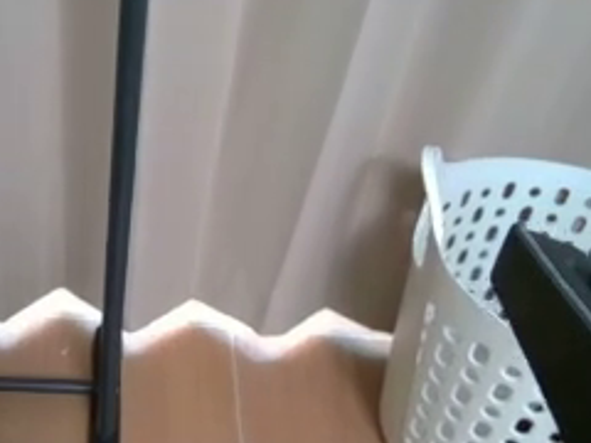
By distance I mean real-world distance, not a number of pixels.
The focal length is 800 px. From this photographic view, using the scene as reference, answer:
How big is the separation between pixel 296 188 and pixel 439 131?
17.6cm

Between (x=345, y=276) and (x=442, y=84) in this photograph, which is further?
(x=345, y=276)

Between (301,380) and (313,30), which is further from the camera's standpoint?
(301,380)

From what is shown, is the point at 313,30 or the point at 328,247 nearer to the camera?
the point at 313,30

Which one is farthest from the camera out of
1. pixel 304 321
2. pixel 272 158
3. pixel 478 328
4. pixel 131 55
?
pixel 304 321

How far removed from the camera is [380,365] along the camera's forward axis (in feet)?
3.847

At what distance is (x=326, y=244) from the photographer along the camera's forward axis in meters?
1.076

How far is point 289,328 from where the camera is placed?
3.771 feet

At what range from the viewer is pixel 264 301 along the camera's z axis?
110.0 centimetres

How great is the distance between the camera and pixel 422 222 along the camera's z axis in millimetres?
899

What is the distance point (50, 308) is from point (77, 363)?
0.102 m

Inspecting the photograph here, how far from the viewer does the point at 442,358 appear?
0.872 metres

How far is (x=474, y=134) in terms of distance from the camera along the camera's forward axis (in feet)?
3.259

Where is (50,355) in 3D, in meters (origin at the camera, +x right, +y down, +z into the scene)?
(-0.333, 0.183, 1.050)

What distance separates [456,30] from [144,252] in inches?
17.41

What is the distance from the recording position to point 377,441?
105.9 centimetres

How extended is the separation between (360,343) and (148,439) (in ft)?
1.178

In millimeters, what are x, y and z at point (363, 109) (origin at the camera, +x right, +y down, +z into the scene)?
(72, -124, 946)

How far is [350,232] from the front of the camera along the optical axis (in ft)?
3.598

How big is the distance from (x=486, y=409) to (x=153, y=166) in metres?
0.450

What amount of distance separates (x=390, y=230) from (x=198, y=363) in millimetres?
313

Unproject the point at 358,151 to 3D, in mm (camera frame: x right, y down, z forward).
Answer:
(70, -81, 992)

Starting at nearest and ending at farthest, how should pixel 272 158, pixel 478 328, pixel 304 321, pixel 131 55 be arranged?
pixel 131 55, pixel 478 328, pixel 272 158, pixel 304 321
